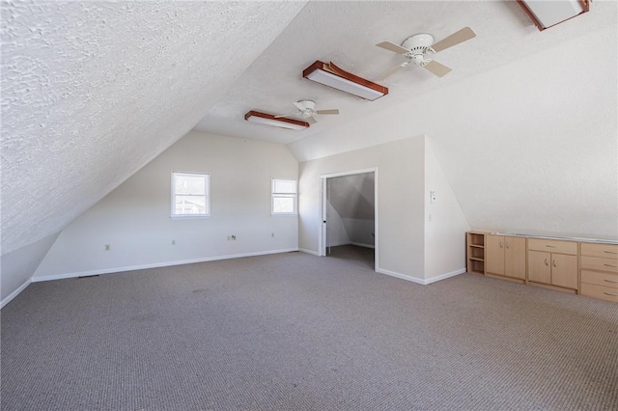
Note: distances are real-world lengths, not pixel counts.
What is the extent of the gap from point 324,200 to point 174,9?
6215 mm

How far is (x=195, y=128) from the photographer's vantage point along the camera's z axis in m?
5.79

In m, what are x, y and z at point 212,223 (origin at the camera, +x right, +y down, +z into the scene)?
(-2.18, 0.40, 6.28)

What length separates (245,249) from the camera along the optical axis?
6730 millimetres

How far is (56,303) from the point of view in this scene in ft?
12.0

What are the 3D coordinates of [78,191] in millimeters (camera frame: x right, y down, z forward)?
(-1667, -101, 2006)

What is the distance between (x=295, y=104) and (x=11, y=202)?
3.46 meters

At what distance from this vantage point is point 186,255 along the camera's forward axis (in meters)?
5.98

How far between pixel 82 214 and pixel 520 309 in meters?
6.95

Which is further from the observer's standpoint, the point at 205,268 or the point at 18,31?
the point at 205,268

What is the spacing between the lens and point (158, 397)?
6.23ft

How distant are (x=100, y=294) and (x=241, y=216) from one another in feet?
10.5

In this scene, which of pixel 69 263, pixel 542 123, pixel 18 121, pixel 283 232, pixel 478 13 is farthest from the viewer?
pixel 283 232

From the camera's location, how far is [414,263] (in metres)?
4.58

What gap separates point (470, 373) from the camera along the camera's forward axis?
2.17 meters

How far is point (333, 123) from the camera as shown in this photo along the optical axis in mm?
5359

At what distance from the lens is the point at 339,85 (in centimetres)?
322

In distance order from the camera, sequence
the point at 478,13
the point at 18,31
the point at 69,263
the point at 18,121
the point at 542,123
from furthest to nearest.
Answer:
1. the point at 69,263
2. the point at 542,123
3. the point at 478,13
4. the point at 18,121
5. the point at 18,31

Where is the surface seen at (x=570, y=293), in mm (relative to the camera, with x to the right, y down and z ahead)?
(3859, 1305, 4094)

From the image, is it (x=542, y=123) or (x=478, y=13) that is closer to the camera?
(x=478, y=13)

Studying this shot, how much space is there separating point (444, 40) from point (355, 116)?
2.61 m

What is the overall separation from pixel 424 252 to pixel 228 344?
10.7ft

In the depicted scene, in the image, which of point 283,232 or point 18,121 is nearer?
point 18,121
